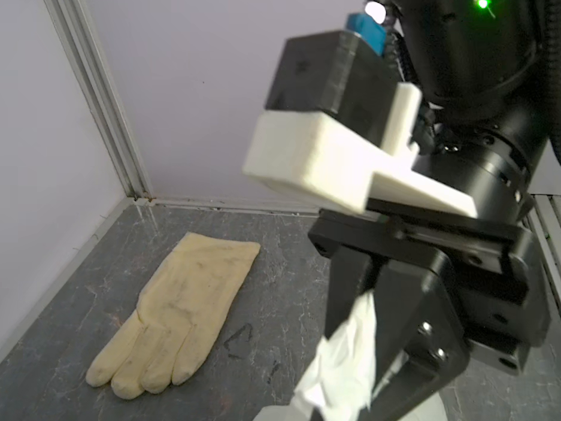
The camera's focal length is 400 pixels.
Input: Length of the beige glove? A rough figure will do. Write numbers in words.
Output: Two hundred forty-three millimetres
